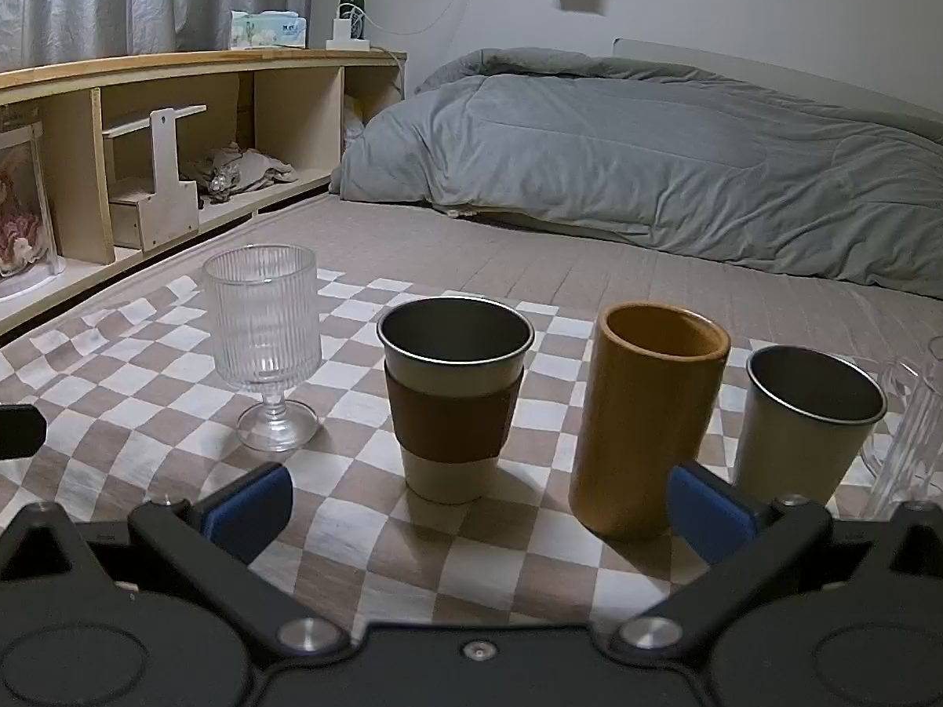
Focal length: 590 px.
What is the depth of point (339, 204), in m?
1.16
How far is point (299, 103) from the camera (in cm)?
127.0
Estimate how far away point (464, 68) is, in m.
1.35
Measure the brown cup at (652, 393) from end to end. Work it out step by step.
Real size ≈ 13.6 cm
Endpoints: (628, 540), (668, 305)
Size in pixels = √((668 - 628)² + (540 - 305)²) = 238 px
